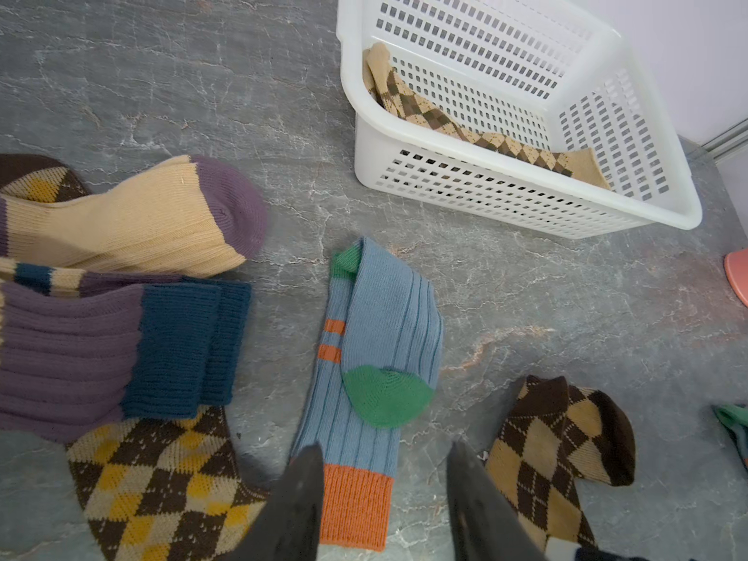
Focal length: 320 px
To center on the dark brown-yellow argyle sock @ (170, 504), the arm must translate left.
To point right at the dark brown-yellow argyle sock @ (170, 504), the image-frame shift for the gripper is down.
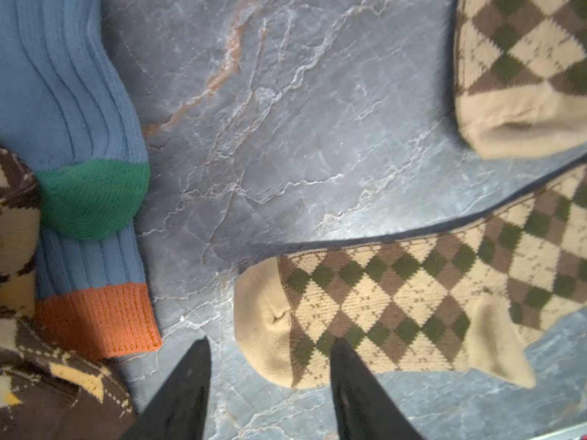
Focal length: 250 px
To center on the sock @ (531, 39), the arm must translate right.
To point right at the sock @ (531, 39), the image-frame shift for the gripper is up.
